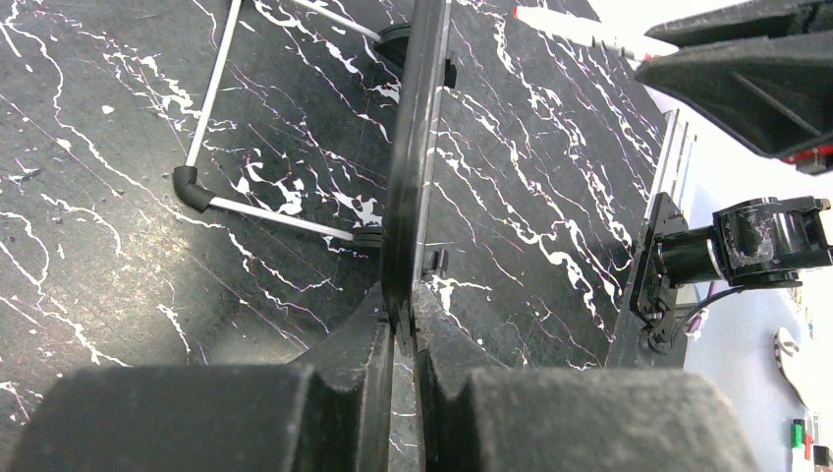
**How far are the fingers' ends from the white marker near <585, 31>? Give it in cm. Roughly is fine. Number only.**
14

